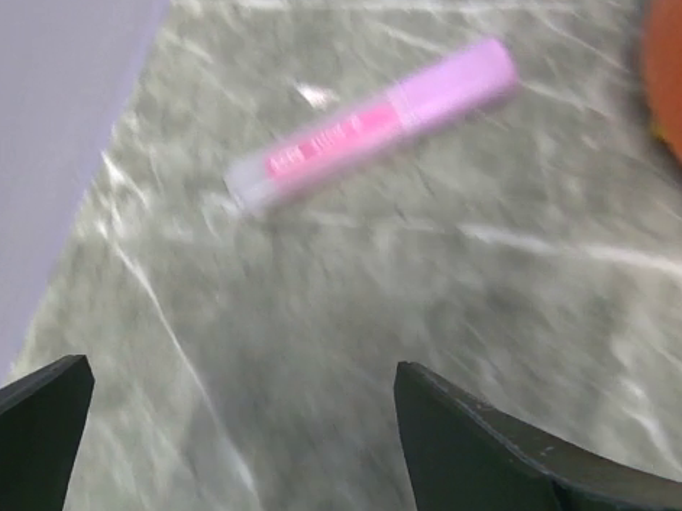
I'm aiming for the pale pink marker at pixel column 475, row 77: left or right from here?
Right
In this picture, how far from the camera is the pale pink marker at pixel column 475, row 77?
20.9 centimeters
